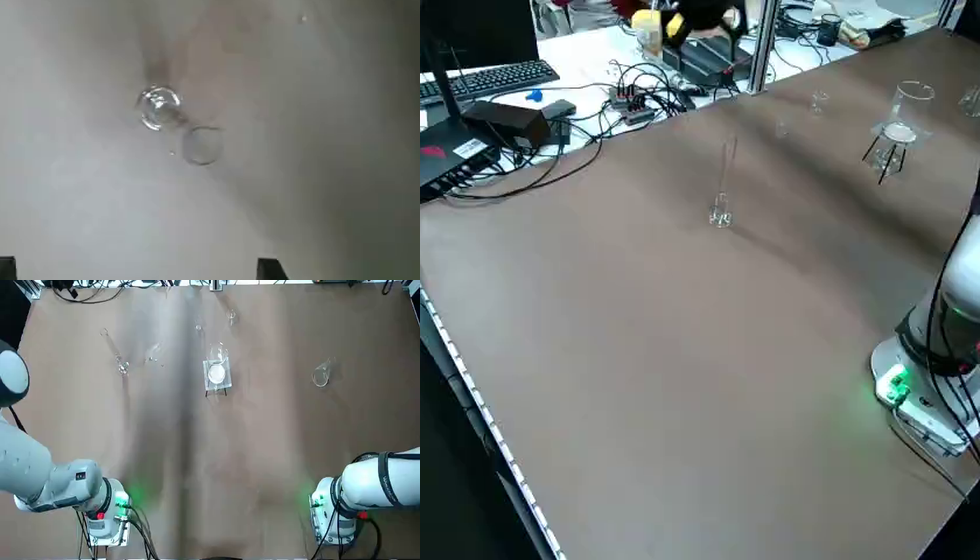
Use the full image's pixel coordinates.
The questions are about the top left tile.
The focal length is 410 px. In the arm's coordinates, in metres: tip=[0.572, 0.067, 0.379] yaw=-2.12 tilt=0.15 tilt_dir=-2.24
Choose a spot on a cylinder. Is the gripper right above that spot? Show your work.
Cylinder: pixel (159, 107)
Where the gripper would land: (116, 128)
Gap right in the image ≈ 0.057 m
Gap up in the image ≈ 0.026 m
Image right, in the arm's axes = (cos(yaw), sin(yaw)) = (cos(-2.12), sin(-2.12)) = (-0.522, -0.853)
Image up, in the arm's axes = (-sin(yaw), cos(yaw)) = (0.853, -0.522)
Move = gap right · image right + gap up · image up = 0.057 · (-0.522, -0.853) + 0.026 · (0.853, -0.522) = (-0.008, -0.062) m
Target = tip + move = (0.572, 0.067) + (-0.008, -0.062) = (0.564, 0.005) m
Length of the move = √((-0.008)² + (-0.062)²) = 0.063 m
Lined up (within 0.02 m)? 0.063 ≥ 0.02, so no
